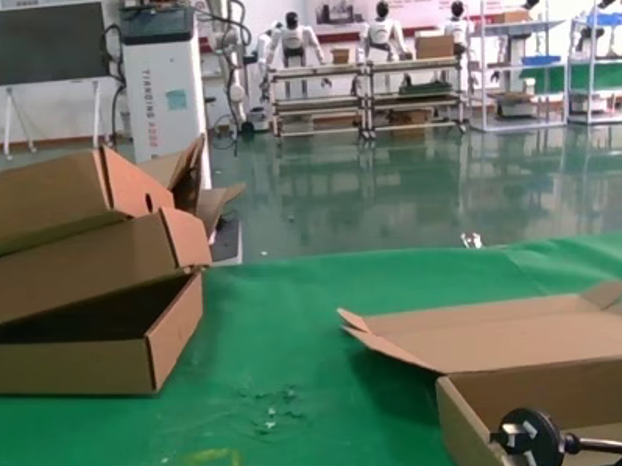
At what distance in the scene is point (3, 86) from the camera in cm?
626.2

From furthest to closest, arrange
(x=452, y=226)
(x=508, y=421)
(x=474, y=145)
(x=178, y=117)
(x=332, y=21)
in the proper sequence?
(x=332, y=21) → (x=474, y=145) → (x=452, y=226) → (x=178, y=117) → (x=508, y=421)

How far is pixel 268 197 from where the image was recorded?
4.13 metres

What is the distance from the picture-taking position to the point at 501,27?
5899 mm

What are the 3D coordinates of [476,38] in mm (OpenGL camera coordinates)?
(1563, 1863, -6023)

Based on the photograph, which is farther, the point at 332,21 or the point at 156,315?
the point at 332,21

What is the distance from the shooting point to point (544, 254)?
32.52 inches

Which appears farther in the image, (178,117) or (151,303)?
(178,117)

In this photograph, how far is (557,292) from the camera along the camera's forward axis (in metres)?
0.71

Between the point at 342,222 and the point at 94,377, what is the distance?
311.1 centimetres

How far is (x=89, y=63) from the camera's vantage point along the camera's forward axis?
20.052 ft

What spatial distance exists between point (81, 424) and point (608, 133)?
5765 millimetres

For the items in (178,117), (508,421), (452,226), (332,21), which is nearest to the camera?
(508,421)

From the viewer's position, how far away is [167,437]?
46.6 cm

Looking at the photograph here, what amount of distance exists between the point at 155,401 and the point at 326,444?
15.6 centimetres

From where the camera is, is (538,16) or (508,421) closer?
(508,421)

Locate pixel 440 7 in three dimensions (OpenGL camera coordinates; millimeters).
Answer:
(1324, 2341, -6486)

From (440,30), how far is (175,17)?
14.294ft

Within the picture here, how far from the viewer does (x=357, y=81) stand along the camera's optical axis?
5823 mm

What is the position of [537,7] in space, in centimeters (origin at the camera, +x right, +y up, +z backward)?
(224.9, 226.8, -636.7)

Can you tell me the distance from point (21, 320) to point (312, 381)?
0.27 meters

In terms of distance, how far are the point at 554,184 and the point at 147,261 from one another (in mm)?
4005

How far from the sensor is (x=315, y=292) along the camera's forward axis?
0.73 meters
